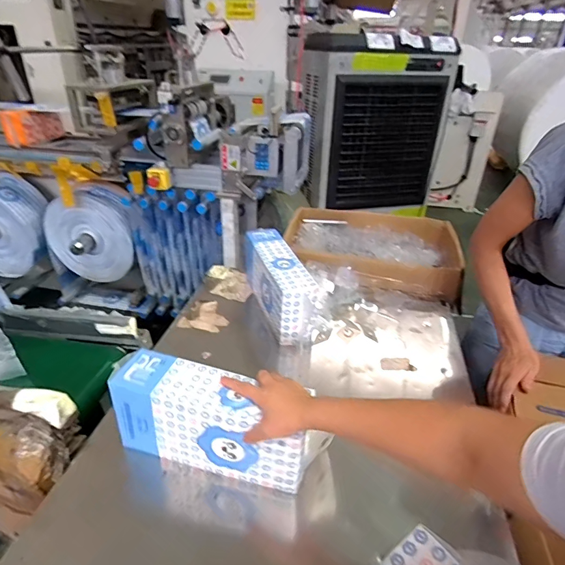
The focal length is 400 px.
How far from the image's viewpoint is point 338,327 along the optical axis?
1.011 m

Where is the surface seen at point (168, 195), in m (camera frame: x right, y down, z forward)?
(-0.455, -0.346, 1.587)

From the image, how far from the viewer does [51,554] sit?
0.541 m

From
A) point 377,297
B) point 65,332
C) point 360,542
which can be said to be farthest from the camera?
point 377,297

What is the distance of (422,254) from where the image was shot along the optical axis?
4.477 feet

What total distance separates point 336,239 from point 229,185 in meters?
0.464

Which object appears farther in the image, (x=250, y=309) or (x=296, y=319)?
(x=250, y=309)

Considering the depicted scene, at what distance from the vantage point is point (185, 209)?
1.633m

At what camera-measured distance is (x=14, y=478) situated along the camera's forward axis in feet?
2.307

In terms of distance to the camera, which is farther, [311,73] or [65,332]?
[311,73]

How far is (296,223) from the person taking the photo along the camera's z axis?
4.550 feet

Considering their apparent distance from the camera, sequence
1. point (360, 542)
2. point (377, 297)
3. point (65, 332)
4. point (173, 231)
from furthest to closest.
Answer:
point (173, 231), point (377, 297), point (65, 332), point (360, 542)

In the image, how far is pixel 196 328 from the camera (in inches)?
38.88

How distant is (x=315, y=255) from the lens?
1.150m

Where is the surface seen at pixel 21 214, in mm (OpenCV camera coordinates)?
(-1173, -305, 1789)

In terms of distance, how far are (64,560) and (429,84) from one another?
208.0 centimetres

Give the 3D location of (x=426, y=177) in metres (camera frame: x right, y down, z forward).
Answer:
(0.800, -0.586, 2.220)

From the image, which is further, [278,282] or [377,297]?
[377,297]

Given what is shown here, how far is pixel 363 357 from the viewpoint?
0.936m

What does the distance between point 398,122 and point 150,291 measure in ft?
4.757

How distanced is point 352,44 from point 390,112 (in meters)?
0.352

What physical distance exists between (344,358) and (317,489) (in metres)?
0.294

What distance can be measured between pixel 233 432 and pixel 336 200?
1.641 m
